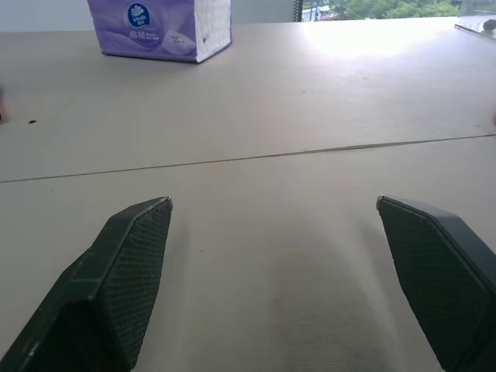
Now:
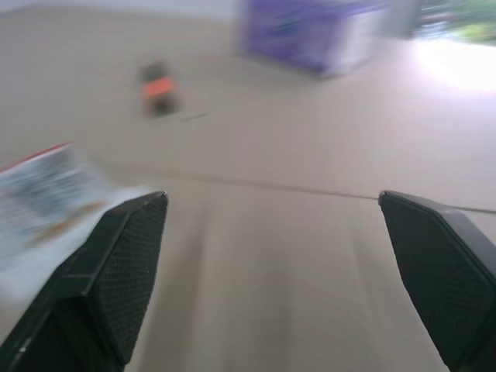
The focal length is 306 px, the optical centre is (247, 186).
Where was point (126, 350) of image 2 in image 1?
on the gripper
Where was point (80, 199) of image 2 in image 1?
out of view
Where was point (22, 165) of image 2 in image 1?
out of view
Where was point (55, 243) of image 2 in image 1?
out of view
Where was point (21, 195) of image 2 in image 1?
out of view
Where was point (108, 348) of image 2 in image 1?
on the gripper
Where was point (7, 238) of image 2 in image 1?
out of view
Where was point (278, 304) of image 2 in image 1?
hidden
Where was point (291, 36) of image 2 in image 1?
[146, 30]
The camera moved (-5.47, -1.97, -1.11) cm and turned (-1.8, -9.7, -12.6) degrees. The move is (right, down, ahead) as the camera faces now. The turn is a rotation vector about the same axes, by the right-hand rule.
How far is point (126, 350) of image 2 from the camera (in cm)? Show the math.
Match in image 1: it moves with the camera, so can't triangulate
Estimated depth ≈ 6.7 cm
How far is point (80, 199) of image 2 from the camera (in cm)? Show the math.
Match in image 1: out of view, so can't triangulate
Estimated depth ≈ 16.5 cm
